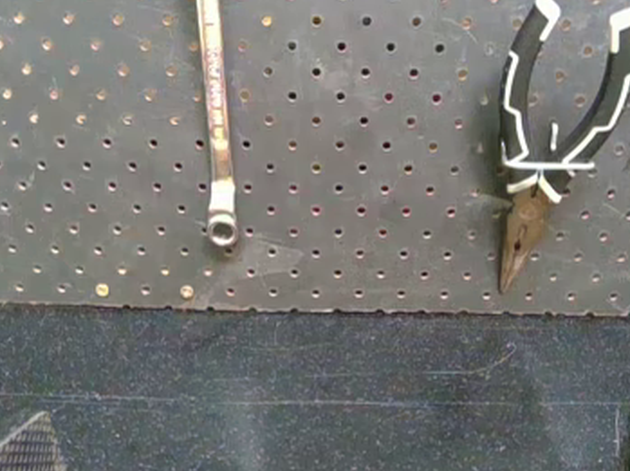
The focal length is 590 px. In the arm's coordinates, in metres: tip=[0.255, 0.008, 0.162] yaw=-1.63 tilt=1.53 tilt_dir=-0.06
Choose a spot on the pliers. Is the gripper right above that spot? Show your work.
Pliers: pixel (542, 163)
Going straight down, the gripper lands: below the image
Error right in the image ~ 0.098 m
Error up in the image ~ 0.218 m
Image right, in the arm's axes = (cos(yaw), sin(yaw)) = (cos(-1.63), sin(-1.63)) = (-0.059, -0.998)
Image up, in the arm's axes = (-sin(yaw), cos(yaw)) = (0.998, -0.059)
Move = error right * image right + error up * image up = 0.098 * (-0.059, -0.998) + 0.218 * (0.998, -0.059) = (0.212, -0.111) m
Goal = tip + move = (0.255, 0.008) + (0.212, -0.111) = (0.467, -0.103) m
Distance to move = sqrt(0.212**2 + (-0.111)**2) = 0.239 m
Lined up (within 0.02 m)? 0.239 >= 0.02, so no
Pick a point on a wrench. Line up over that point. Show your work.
Wrench: pixel (224, 201)
Going straight down, the gripper lands: below the image
Error right in the image ~ -0.071 m
Error up in the image ~ 0.228 m
Image right, in the arm's axes = (cos(yaw), sin(yaw)) = (cos(-1.63), sin(-1.63)) = (-0.059, -0.998)
Image up, in the arm's axes = (-sin(yaw), cos(yaw)) = (0.998, -0.059)
Move = error right * image right + error up * image up = -0.071 * (-0.059, -0.998) + 0.228 * (0.998, -0.059) = (0.232, 0.057) m
Goal = tip + move = (0.255, 0.008) + (0.232, 0.057) = (0.487, 0.065) m
Distance to move = sqrt(0.232**2 + 0.057**2) = 0.239 m
Lined up already (within 0.02 m)? 0.239 >= 0.02, so no
